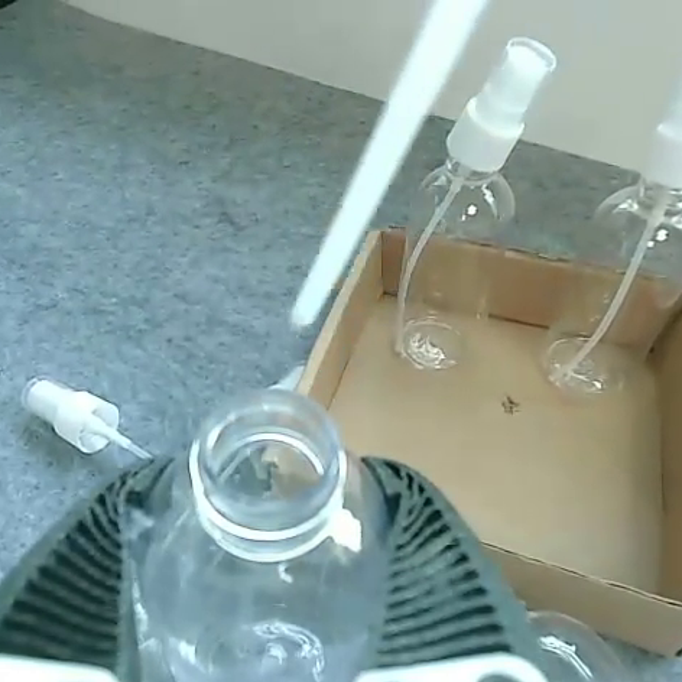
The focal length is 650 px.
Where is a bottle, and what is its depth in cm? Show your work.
Location: (464, 203)
Edges: (421, 189), (513, 214)
Size in pixels = sqrt((513 - 421)^2 + (214 - 189)^2) = 95 px
Actual size: about 3.7 cm
Distance from the camera = focal length * actual size / size in pixels = 650 * 3.7 / 95 = 25.3 cm
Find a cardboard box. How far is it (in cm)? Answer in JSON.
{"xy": [598, 499], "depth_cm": 26.3}
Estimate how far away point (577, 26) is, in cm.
40.5
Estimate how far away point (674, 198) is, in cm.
22.9
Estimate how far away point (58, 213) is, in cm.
41.0
